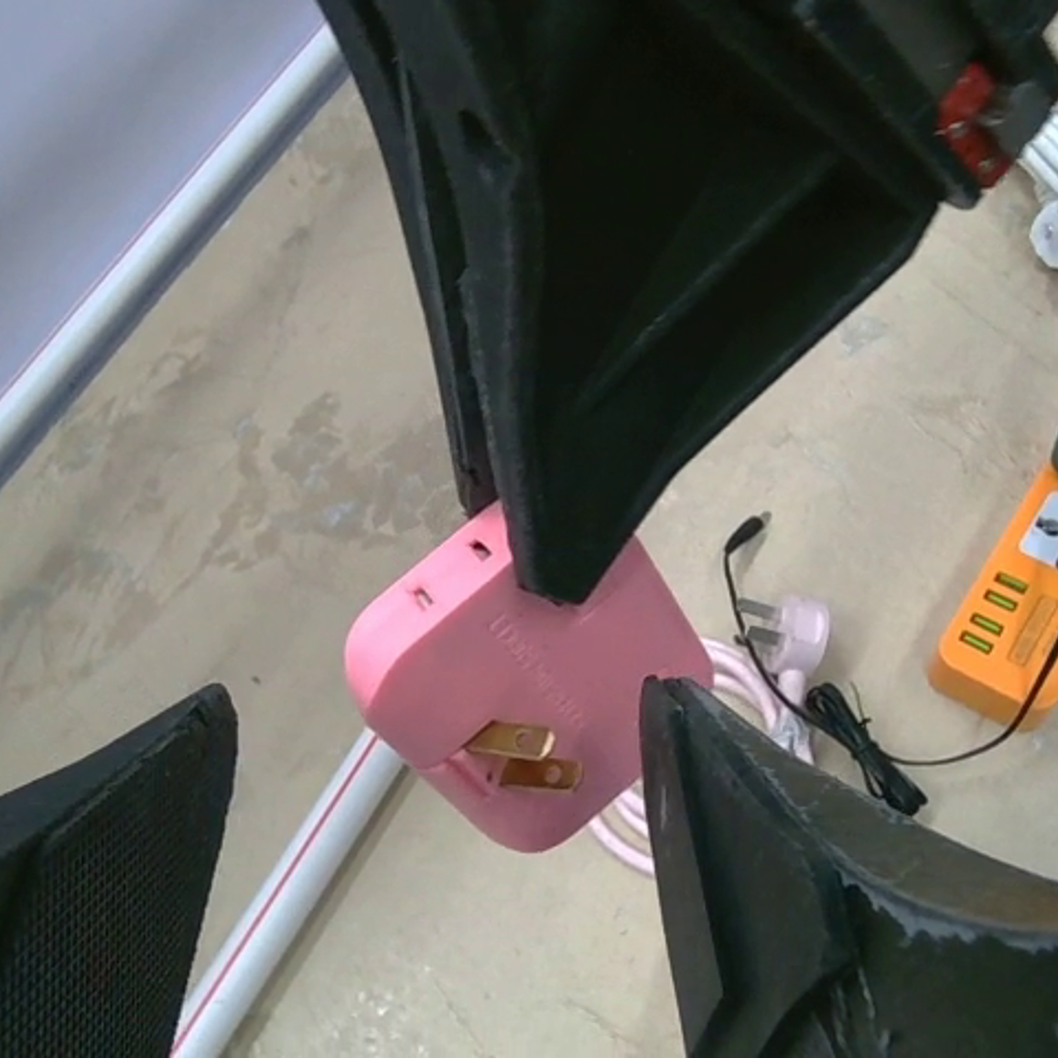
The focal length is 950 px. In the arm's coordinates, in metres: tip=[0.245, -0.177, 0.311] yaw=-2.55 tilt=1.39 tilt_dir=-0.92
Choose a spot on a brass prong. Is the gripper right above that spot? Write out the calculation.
Brass prong: at (503, 739)
Spot straight below the gripper: (483, 727)
Error right in the picture ≈ 0.002 m
Error up in the picture ≈ 0.000 m
Picture right, in the arm's axes = (cos(yaw), sin(yaw)) = (cos(-2.55), sin(-2.55)) = (-0.830, -0.558)
Picture up, in the arm's axes = (-sin(yaw), cos(yaw)) = (0.558, -0.830)
Move = error right * picture right + error up * picture up = 0.002 * (-0.830, -0.558) + 0.000 * (0.558, -0.830) = (-0.002, -0.001) m
New position = tip + move = (0.245, -0.177) + (-0.002, -0.001) = (0.243, -0.178) m
Length of the move = sqrt((-0.002)^2 + (-0.001)^2) = 0.002 m
Lined up (within 0.02 m)? 0.002 < 0.02, so yes
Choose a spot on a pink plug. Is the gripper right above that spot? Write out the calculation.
Pink plug: at (497, 677)
Spot straight below the gripper: (483, 727)
Error right in the picture ≈ 0.004 m
Error up in the picture ≈ 0.007 m
Picture right, in the arm's axes = (cos(yaw), sin(yaw)) = (cos(-2.55), sin(-2.55)) = (-0.830, -0.558)
Picture up, in the arm's axes = (-sin(yaw), cos(yaw)) = (0.558, -0.830)
Move = error right * picture right + error up * picture up = 0.004 * (-0.830, -0.558) + 0.007 * (0.558, -0.830) = (0.001, -0.008) m
New position = tip + move = (0.245, -0.177) + (0.001, -0.008) = (0.246, -0.185) m
Length of the move = sqrt(0.001^2 + (-0.008)^2) = 0.008 m
Lined up (within 0.02 m)? 0.008 < 0.02, so yes
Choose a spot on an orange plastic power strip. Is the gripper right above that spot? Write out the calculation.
Orange plastic power strip: at (1003, 629)
Spot straight below the gripper: (483, 727)
Error right in the picture ≈ 0.145 m
Error up in the picture ≈ 0.111 m
Picture right, in the arm's axes = (cos(yaw), sin(yaw)) = (cos(-2.55), sin(-2.55)) = (-0.830, -0.558)
Picture up, in the arm's axes = (-sin(yaw), cos(yaw)) = (0.558, -0.830)
Move = error right * picture right + error up * picture up = 0.145 * (-0.830, -0.558) + 0.111 * (0.558, -0.830) = (-0.058, -0.173) m
New position = tip + move = (0.245, -0.177) + (-0.058, -0.173) = (0.187, -0.350) m
Length of the move = sqrt((-0.058)^2 + (-0.173)^2) = 0.182 m
Lined up (within 0.02 m)? 0.182 >= 0.02, so no
